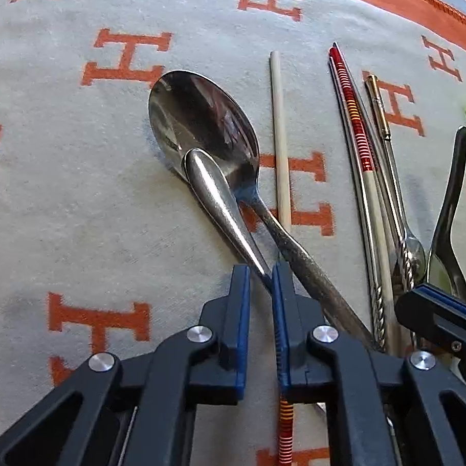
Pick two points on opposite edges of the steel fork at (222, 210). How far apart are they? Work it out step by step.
Physical size ≈ 5.6 cm
Endpoints: (190, 149), (251, 266)
Size in the image = √((251 - 190)² + (266 - 149)²) = 132 px
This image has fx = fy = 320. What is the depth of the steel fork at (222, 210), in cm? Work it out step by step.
Depth = focal length · physical size / size in the image = 320 · 5.6 / 132 = 13.6 cm
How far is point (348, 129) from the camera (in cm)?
17.4
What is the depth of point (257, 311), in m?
0.131
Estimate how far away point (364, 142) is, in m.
0.170
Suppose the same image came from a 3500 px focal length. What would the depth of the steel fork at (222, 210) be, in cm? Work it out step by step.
Depth = focal length · physical size / size in the image = 3500 · 5.6 / 132 = 148.5 cm
